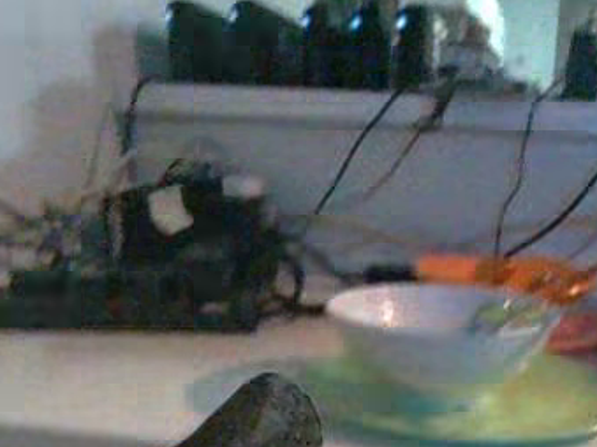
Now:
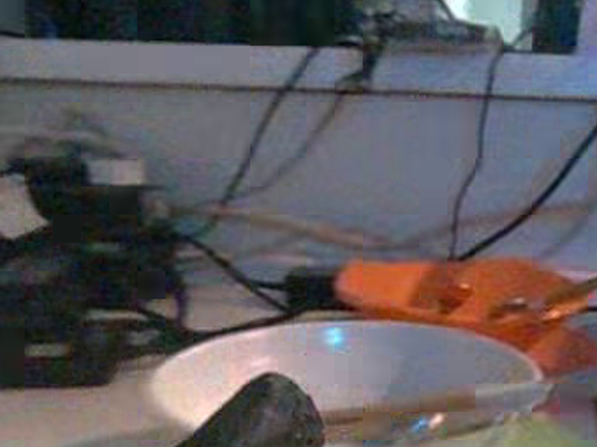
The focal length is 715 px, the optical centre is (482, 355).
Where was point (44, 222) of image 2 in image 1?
[192, 222]
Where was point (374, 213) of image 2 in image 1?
[436, 221]
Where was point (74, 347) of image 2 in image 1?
[232, 305]
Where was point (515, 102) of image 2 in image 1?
[548, 138]
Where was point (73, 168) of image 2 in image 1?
[211, 182]
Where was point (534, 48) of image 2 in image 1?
[565, 93]
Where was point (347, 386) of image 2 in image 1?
[433, 323]
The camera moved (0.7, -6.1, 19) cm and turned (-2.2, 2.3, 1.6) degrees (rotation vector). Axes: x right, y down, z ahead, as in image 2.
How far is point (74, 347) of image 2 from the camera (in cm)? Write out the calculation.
Same point in image 1: (232, 305)
Lens distortion: small
With the camera's turn undone = (232, 305) rotated by (2.2, -2.3, -1.6) degrees = (197, 284)
Disparity in x = 197 - 74 = 123 px
Pixels from centre = 197 - 482 = -285 px
Depth = (focal length * move right - pixels from centre * move ahead) / disparity = (715 * 0.7 - (-285) * 19) / 123 = (500.5 - (-5415)) / 123 = 5915.5 / 123 = 48.1 cm
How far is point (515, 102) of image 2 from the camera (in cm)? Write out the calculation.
Same point in image 1: (548, 138)
Lens distortion: small
With the camera's turn undone = (548, 138) rotated by (2.2, -2.3, -1.6) degrees = (513, 107)
Disparity in y = 107 - 102 = 5 px, too small to triangulate
Depth ≈ 64.8 cm
